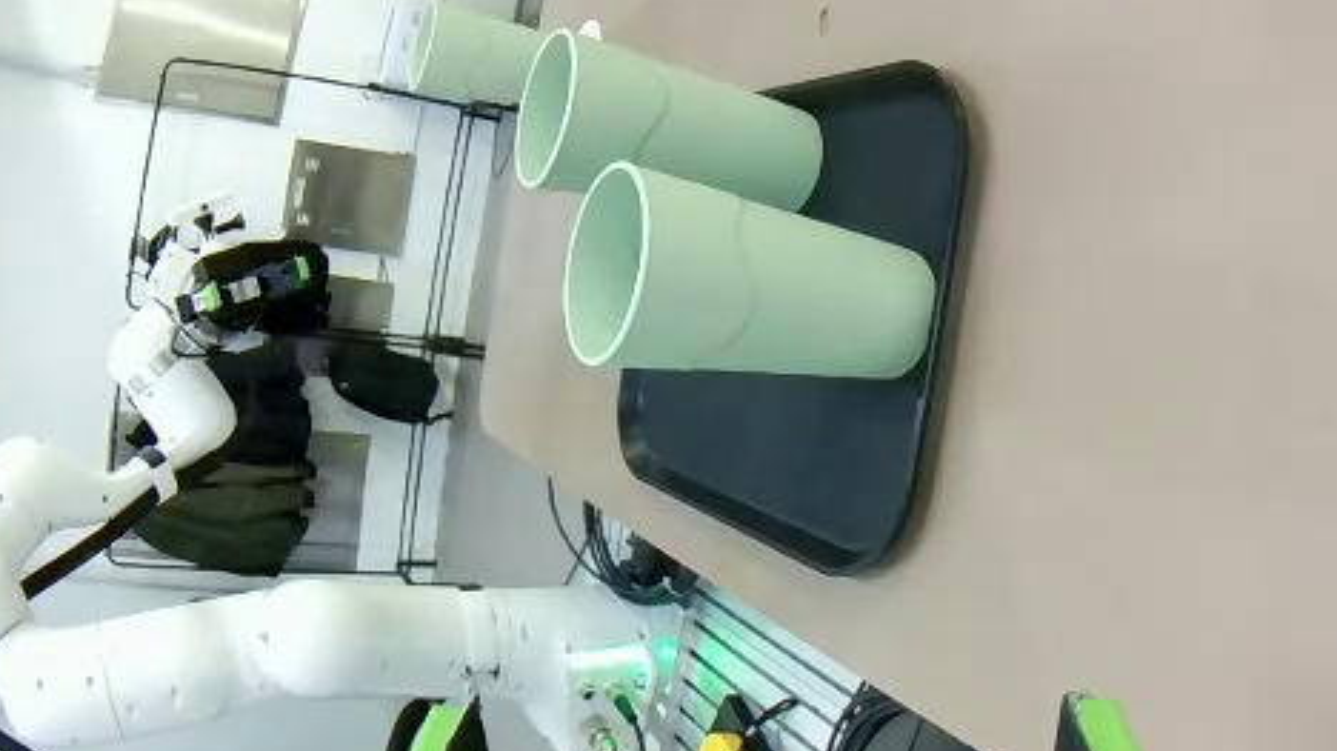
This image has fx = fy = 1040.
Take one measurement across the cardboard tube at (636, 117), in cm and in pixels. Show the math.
Actual span ≈ 16.9 cm
Edge pixels: (522, 108), (818, 133)
Span in the image = √((818 − 522)² + (133 − 108)²) = 297 px
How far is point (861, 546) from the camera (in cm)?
51.7
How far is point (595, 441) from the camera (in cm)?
83.4
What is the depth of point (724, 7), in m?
0.706
